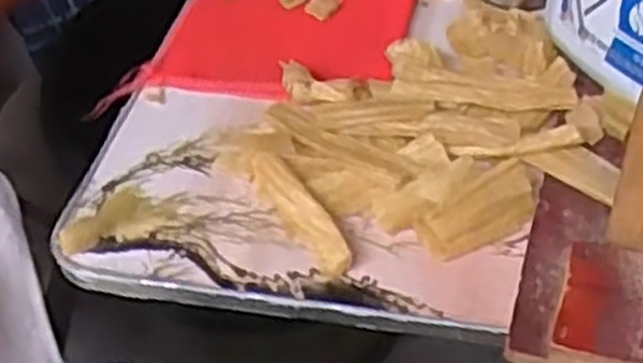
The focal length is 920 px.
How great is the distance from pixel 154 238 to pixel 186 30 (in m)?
0.170

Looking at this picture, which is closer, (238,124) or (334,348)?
(238,124)

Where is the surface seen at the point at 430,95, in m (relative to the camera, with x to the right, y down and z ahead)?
(0.063, -0.050, 0.532)

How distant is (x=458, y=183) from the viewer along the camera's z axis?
49.1 centimetres

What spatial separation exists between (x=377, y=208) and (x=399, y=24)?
0.164 metres

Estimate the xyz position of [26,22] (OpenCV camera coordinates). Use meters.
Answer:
(-0.261, -0.142, 0.871)

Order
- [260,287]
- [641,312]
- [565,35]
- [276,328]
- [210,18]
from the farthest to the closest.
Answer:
[276,328] → [210,18] → [565,35] → [260,287] → [641,312]

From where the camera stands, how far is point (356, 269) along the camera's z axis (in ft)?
1.563

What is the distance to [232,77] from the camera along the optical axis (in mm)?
582

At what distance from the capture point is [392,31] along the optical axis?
1.967 ft

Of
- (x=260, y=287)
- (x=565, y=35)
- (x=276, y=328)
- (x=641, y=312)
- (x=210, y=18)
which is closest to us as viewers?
(x=641, y=312)

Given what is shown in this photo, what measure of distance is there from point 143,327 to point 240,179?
503 mm

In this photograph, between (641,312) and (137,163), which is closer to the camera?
(641,312)

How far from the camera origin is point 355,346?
95.1 cm

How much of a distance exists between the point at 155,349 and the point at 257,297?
1.754 ft

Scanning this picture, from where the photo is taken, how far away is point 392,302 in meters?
0.460

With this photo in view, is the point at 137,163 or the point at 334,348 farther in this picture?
the point at 334,348

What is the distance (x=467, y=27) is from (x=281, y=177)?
17.8cm

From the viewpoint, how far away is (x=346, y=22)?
608 mm

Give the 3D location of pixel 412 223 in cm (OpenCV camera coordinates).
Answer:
(4.8, 2.2, 48.5)

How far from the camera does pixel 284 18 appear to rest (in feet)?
2.008

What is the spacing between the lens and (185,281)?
48.3 cm

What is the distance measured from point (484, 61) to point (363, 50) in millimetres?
77
